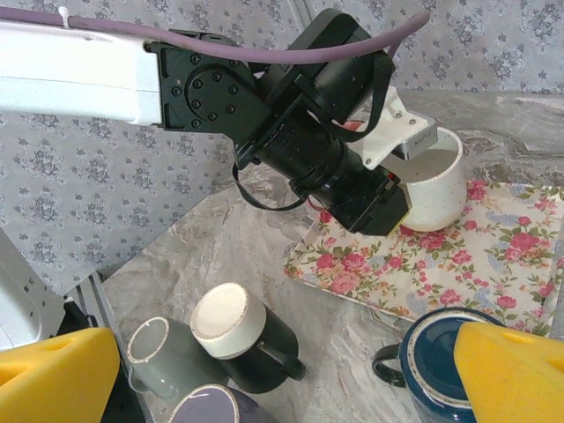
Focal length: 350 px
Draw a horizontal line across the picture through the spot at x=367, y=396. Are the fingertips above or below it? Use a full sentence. In the picture, the fingertips are above the spot at x=367, y=396.
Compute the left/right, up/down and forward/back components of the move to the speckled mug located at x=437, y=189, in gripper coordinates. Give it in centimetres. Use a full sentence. In the end effector's own frame, reaching the speckled mug located at x=437, y=189 takes a move of 15.8 cm right, 5.6 cm down and 25.7 cm forward.
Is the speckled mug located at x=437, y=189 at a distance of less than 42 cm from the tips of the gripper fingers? yes
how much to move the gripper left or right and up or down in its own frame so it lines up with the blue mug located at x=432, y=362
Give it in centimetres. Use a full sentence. The sideways and vertical offset from the gripper's axis to the blue mug located at x=432, y=362 is 10.6 cm right and 13.0 cm down.
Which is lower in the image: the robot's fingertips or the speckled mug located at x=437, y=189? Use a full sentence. The robot's fingertips are lower in the image.
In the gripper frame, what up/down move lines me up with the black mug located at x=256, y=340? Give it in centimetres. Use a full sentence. The TCP, moving up or down in the gripper's own frame to center on the black mug located at x=256, y=340, needs to go 18.6 cm down.
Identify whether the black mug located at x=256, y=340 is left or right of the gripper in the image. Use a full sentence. The black mug located at x=256, y=340 lies to the gripper's left.
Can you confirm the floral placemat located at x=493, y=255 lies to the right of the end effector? yes
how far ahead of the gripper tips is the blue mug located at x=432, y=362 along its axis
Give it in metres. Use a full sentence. Projected onto the approach axis, the distance from the fingertips to the blue mug located at x=432, y=362 comes to 0.105 m.
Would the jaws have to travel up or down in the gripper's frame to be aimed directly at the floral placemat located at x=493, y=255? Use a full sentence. To aim directly at the floral placemat located at x=493, y=255, the end effector must shift, in its own frame, down.
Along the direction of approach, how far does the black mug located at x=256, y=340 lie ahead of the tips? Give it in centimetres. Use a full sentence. The fingertips would come level with the black mug located at x=256, y=340 after a forward move of 18.2 cm.
